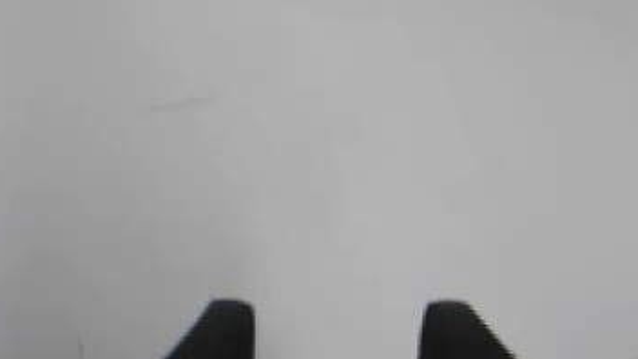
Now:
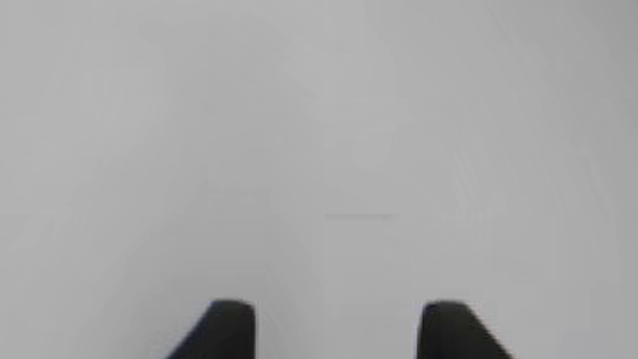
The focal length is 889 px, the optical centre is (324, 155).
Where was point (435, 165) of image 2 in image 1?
[259, 33]
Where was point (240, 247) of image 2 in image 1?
[66, 173]
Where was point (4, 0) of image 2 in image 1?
out of view
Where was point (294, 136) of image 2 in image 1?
[98, 33]
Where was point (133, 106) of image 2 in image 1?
out of view
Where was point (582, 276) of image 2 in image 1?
[430, 120]
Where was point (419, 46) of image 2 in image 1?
out of view
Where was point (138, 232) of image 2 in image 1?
out of view
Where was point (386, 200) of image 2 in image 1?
[215, 84]
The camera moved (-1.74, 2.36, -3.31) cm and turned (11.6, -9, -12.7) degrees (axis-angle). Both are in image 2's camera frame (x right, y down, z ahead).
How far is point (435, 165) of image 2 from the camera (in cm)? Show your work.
Same point in image 1: (259, 33)
Lens distortion: small
Without the rotation = (259, 33) rotated by (-11.6, 9, 12.7) degrees = (407, 217)
Parallax in y = 217 - 165 = 52 px
Pixels from centre = 217 - 155 = 62 px
Depth = (focal length * move down - pixels from centre * move ahead) / parallax = (889 * 2.36 - 62 * (-3.31)) / 52 = (2098.04 - (-205.22)) / 52 = 2303.26 / 52 = 44.3 cm
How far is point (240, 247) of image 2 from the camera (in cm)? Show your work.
Same point in image 1: (66, 173)
Lens distortion: small
Without the rotation = (66, 173) rotated by (-11.6, 9, 12.7) degrees = (190, 310)
Parallax in y = 310 - 247 = 63 px
Pixels from centre = 310 - 155 = 155 px
Depth = (focal length * move down - pixels from centre * move ahead) / parallax = (889 * 2.36 - 155 * (-3.31)) / 63 = (2098.04 - (-513.05)) / 63 = 2611.09 / 63 = 41.4 cm
